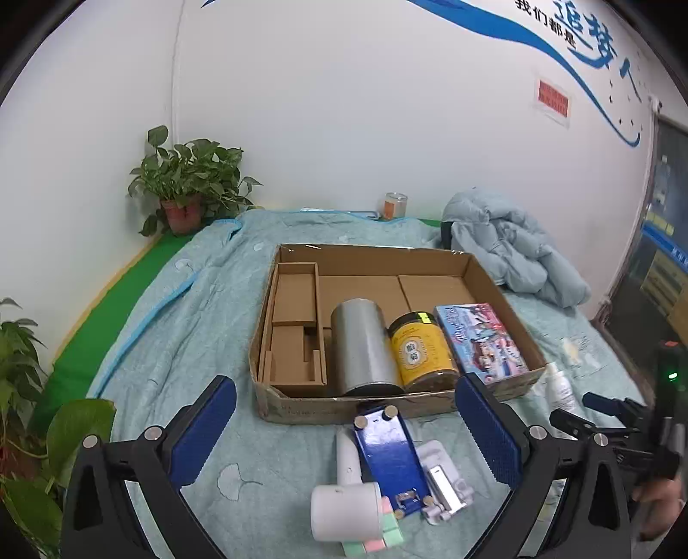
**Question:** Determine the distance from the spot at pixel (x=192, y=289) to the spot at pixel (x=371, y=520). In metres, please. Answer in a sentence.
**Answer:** The vector from the spot at pixel (x=192, y=289) to the spot at pixel (x=371, y=520) has a length of 0.524 m.

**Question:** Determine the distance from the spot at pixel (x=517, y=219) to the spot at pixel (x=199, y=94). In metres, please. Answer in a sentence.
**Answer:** The vector from the spot at pixel (x=517, y=219) to the spot at pixel (x=199, y=94) has a length of 1.159 m.

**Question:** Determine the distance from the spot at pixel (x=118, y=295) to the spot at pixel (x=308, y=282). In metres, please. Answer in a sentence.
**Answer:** The vector from the spot at pixel (x=118, y=295) to the spot at pixel (x=308, y=282) has a length of 0.567 m.

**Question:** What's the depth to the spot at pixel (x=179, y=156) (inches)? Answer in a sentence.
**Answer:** The camera sees the spot at pixel (x=179, y=156) at a depth of 24.9 in.

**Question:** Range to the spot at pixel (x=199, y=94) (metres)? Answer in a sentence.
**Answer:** The distance from the camera to the spot at pixel (x=199, y=94) is 0.656 m.

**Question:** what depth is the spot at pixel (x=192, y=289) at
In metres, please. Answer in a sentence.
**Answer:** Seen from the camera, the spot at pixel (x=192, y=289) lies at a depth of 0.503 m.

